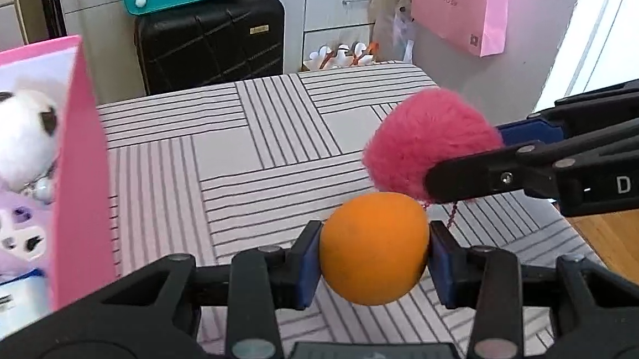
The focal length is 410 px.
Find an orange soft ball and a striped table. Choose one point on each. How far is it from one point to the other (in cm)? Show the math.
Orange soft ball: at (374, 248), depth ~ 12.8 cm
Striped table: at (282, 126), depth ~ 38.4 cm
Difference across the image ~ 9.7 cm
Depth difference = 38.4 - 12.8 = 25.6 cm
Distance = sqrt(difference across the image**2 + depth difference**2) = sqrt(9.7**2 + 25.6**2) = 27.4 cm
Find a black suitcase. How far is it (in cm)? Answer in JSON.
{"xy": [213, 43], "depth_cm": 87.5}
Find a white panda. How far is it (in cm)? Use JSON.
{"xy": [19, 134], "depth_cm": 21.1}
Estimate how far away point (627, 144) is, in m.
0.120
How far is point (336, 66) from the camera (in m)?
1.336
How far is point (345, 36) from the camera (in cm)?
135.6
